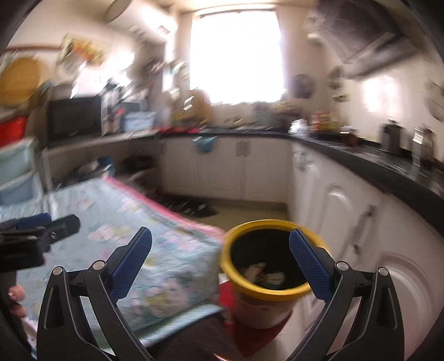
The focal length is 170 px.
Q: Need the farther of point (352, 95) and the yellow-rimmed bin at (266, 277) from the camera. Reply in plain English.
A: Point (352, 95) is more distant.
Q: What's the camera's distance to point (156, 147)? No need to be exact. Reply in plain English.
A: Somewhere near 5 ft.
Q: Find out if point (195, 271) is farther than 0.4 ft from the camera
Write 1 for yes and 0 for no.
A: 1
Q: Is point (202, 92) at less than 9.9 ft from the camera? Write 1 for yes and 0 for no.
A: 1
